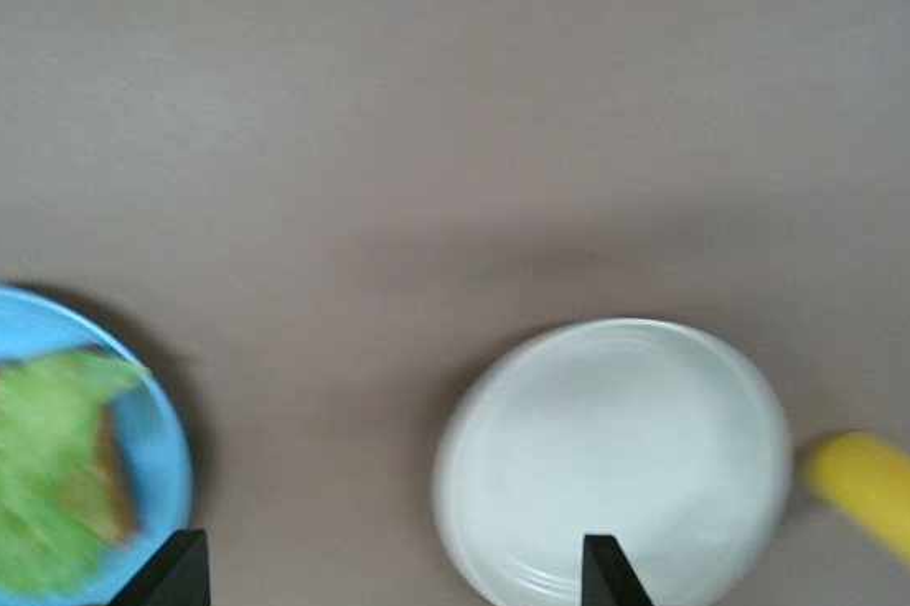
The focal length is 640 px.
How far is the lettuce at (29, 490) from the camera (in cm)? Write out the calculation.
Physical size ≈ 11.9 cm
Edges: (29, 361), (29, 593)
Size in the image = 593 - 361 = 232 px
Distance from the camera = focal length * physical size / size in the image = 640 * 11.9 / 232 = 32.8 cm
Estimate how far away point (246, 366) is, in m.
0.347
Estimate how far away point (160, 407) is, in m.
0.334
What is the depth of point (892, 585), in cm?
40.3
